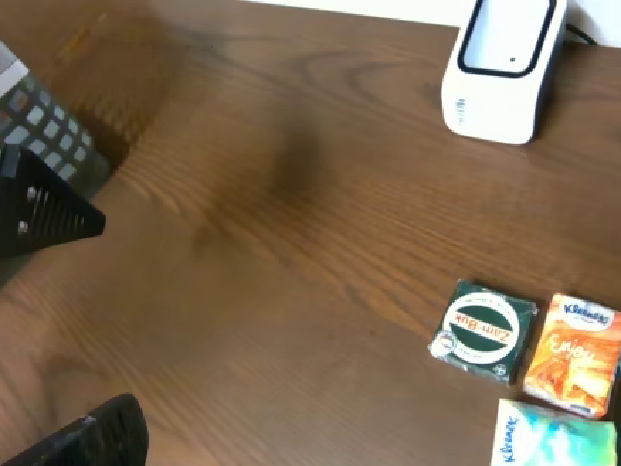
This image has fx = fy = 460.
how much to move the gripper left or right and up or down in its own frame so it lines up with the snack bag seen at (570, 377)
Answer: It's 0.135 m right and 0.130 m down.
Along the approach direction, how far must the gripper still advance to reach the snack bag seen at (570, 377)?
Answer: About 0.171 m.
